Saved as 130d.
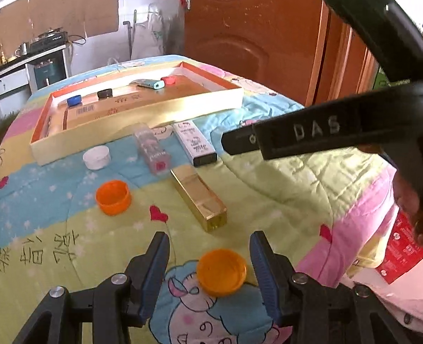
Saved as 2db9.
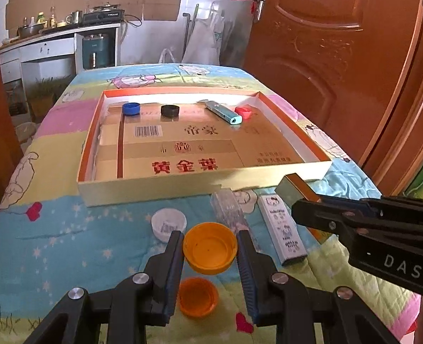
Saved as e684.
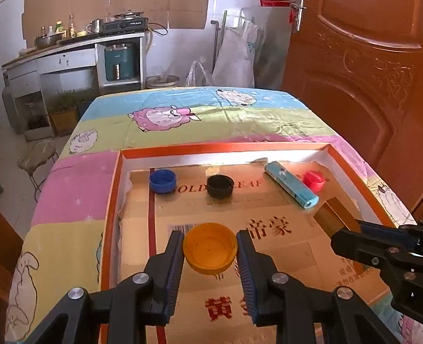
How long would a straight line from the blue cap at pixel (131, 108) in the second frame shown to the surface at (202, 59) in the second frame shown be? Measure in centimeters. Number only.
129.4
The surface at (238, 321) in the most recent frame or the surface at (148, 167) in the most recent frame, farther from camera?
surface at (148, 167) in the most recent frame
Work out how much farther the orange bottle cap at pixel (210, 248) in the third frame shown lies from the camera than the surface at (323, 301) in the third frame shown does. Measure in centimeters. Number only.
5.0
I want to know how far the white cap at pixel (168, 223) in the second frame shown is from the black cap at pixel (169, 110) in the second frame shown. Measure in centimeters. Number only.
20.3
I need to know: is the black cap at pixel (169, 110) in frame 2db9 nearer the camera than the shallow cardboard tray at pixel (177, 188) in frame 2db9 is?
No
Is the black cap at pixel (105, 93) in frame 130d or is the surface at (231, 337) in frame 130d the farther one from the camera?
black cap at pixel (105, 93) in frame 130d
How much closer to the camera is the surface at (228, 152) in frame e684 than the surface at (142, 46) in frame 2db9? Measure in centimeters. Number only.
144.7
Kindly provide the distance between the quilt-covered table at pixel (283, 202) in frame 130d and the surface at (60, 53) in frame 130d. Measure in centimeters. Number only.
187.0
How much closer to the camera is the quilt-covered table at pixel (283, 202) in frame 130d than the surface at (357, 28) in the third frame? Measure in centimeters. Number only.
30.3
